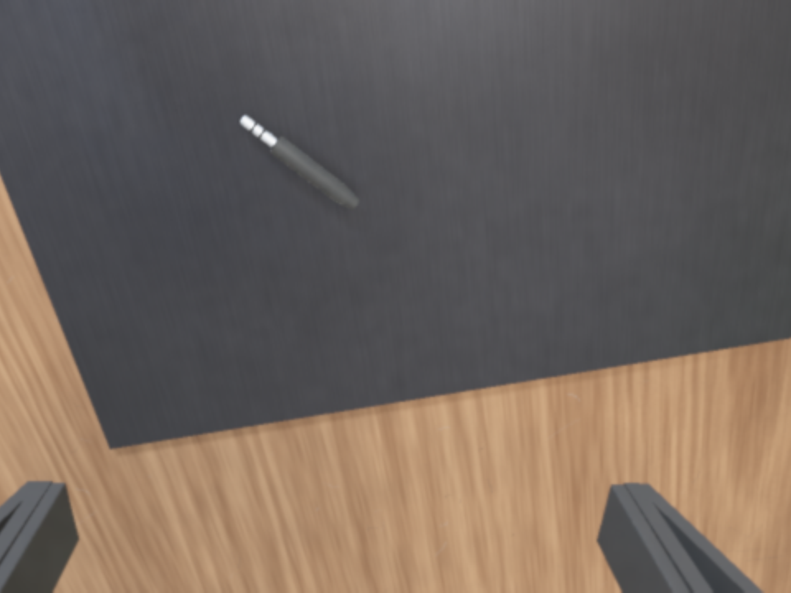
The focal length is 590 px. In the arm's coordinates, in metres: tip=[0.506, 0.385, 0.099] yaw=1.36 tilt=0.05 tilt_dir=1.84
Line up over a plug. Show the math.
Plug: at (304, 165)
Going straight down, the gripper lands at: (324, 248)
Error right in the image: about -0.007 m
Error up in the image: about 0.033 m
Image right, in the arm's axes = (cos(yaw), sin(yaw)) = (cos(1.36), sin(1.36)) = (0.209, 0.978)
Image up, in the arm's axes = (-sin(yaw), cos(yaw)) = (-0.978, 0.209)
Move = error right * image right + error up * image up = -0.007 * (0.209, 0.978) + 0.033 * (-0.978, 0.209) = (-0.034, 0.000) m
Goal = tip + move = (0.506, 0.385) + (-0.034, 0.000) = (0.472, 0.385) m
Distance to move = sqrt((-0.034)^2 + 0.000^2) = 0.034 m
Lined up to begin with (within 0.02 m)? 0.034 >= 0.02, so no
